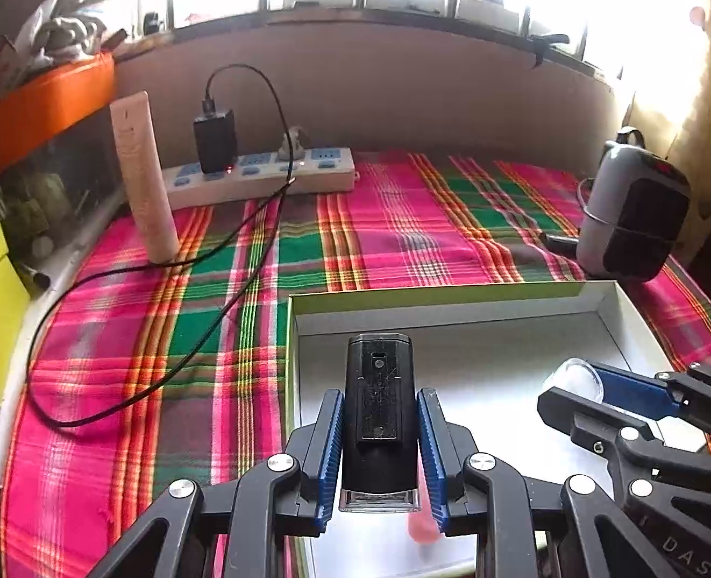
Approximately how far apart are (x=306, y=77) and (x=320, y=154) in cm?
15.1

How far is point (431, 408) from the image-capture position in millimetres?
100

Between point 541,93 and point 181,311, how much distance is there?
609 millimetres

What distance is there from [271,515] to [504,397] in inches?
6.13

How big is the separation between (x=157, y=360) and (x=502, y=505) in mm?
208

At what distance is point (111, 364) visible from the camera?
0.180m

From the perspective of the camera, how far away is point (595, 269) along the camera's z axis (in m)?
0.247

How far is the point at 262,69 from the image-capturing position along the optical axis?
0.381 meters

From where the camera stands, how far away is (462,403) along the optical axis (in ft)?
0.555

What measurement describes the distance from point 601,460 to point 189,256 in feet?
1.127

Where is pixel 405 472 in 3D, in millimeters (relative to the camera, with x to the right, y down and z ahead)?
(15, 58, 93)

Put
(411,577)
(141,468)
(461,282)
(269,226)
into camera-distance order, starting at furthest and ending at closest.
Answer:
(269,226), (461,282), (141,468), (411,577)

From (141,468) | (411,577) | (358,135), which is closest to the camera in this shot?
(411,577)

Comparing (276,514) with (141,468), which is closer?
(276,514)

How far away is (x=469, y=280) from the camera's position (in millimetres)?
248

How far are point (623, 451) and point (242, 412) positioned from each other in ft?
0.586

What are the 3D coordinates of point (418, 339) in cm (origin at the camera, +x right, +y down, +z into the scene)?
(3.9, 3.1, 20.1)

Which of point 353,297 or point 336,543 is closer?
point 336,543

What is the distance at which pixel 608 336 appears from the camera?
8.01 inches

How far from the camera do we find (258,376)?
0.595 feet

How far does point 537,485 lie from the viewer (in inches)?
2.50

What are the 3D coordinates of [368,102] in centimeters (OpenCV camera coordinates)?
(1.4, -27.6, 43.5)

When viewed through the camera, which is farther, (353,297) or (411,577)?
(353,297)
